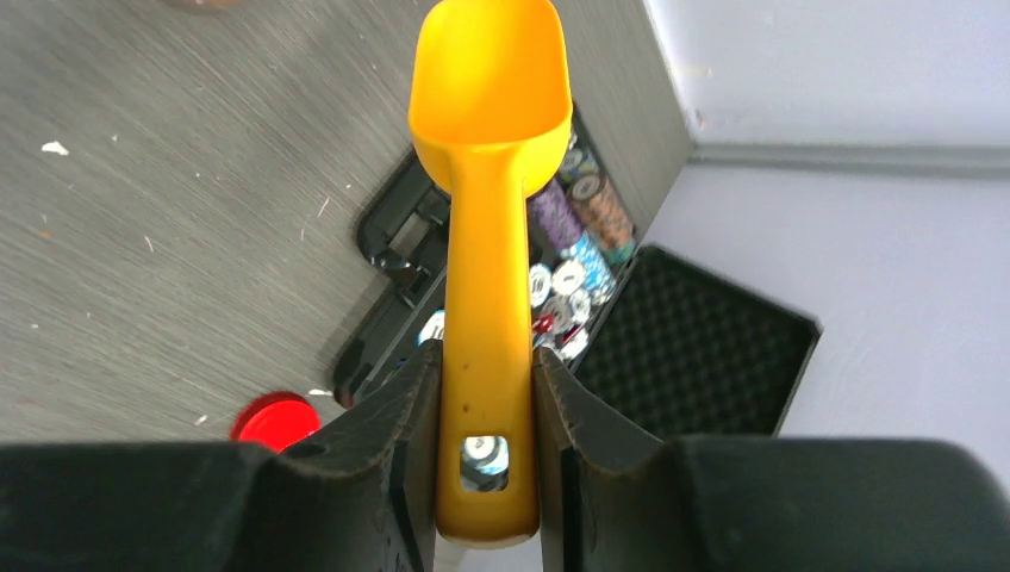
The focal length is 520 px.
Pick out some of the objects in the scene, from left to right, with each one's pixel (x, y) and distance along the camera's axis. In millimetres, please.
- red round lid: [275, 421], 377 mm
- black plastic toolbox: [679, 347], 559 mm

